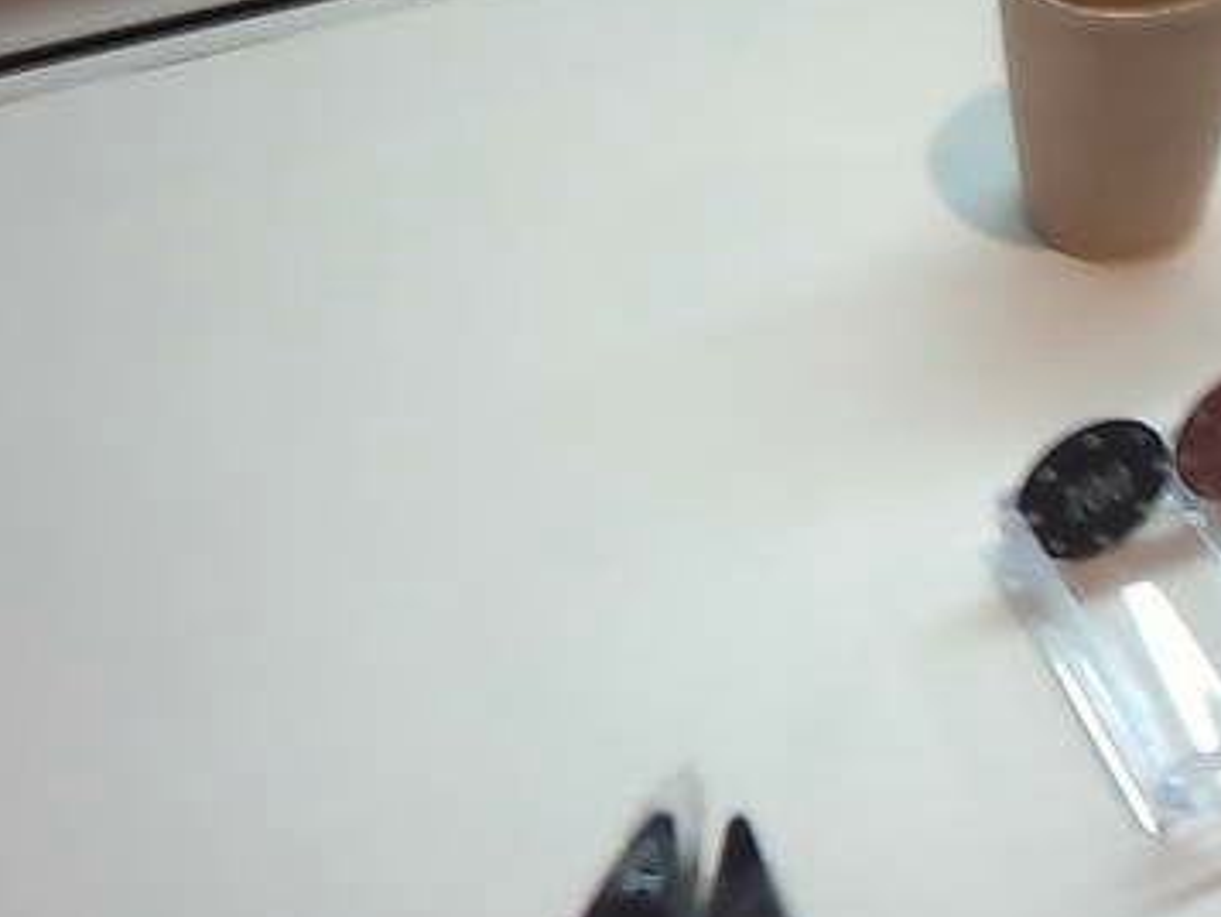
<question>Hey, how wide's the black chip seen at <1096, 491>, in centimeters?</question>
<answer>3.5 cm</answer>
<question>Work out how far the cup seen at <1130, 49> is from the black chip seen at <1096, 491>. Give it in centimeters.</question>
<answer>10.4 cm</answer>
